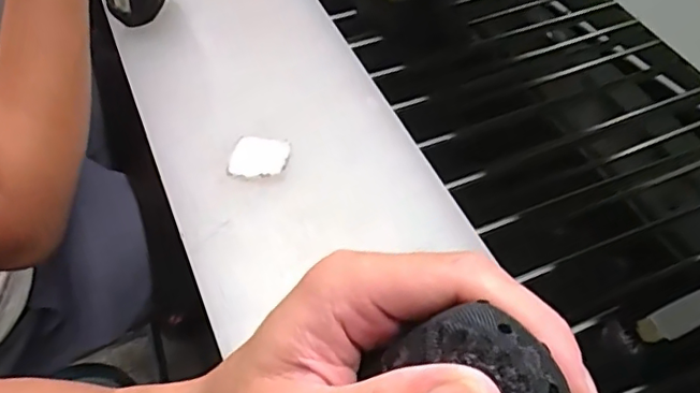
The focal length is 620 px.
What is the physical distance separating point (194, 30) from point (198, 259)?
0.294 meters

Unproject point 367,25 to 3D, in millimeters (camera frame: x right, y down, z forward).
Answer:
(23, -226, 817)

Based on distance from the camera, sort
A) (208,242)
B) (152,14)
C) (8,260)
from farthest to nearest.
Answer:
(152,14)
(208,242)
(8,260)

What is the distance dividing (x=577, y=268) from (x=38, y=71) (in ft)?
1.674

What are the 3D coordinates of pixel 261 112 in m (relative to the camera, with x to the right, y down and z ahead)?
(-0.089, -0.084, 0.619)

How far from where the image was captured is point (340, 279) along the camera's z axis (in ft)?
0.680

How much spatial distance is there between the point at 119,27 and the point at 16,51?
9.93 inches

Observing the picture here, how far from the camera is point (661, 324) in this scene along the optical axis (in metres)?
0.516

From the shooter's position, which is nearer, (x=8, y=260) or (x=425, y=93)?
(x=8, y=260)

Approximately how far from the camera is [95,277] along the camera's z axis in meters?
0.755

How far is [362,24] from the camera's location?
82.3 cm

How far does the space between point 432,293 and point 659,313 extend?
1.338 ft

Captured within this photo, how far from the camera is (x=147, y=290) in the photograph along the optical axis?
769 mm

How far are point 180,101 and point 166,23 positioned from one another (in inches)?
4.86

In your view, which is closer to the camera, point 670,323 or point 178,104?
point 670,323

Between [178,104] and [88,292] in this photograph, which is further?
[88,292]

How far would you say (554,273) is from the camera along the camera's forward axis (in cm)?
60.1

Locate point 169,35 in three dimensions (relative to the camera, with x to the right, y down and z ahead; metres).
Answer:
(-0.204, -0.181, 0.697)

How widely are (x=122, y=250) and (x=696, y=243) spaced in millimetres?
642

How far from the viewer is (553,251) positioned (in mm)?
610

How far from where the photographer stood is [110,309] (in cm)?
76.1

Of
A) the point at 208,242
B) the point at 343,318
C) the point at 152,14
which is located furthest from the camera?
the point at 152,14

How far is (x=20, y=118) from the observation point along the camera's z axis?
457 millimetres
